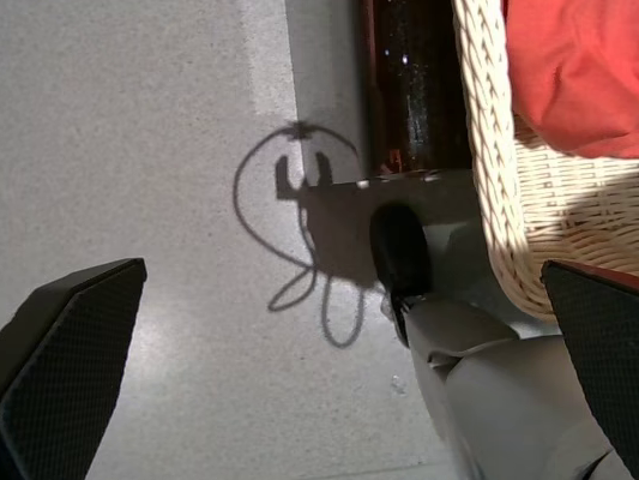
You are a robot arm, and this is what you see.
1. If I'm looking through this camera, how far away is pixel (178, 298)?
About 55.2 centimetres.
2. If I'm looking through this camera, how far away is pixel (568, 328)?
About 10.2 centimetres.
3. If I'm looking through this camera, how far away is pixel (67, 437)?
About 7.7 centimetres.
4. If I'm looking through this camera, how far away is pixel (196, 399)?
About 56.8 centimetres.
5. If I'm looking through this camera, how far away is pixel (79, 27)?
About 51.9 centimetres.
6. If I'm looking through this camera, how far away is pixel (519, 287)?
About 22.2 centimetres.
